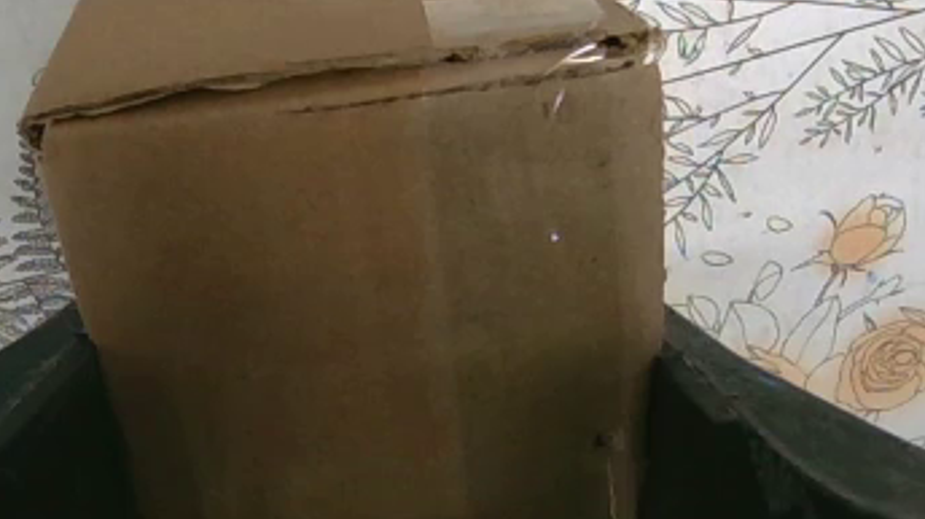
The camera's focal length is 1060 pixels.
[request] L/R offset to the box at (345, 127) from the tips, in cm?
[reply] 0.3 to the left
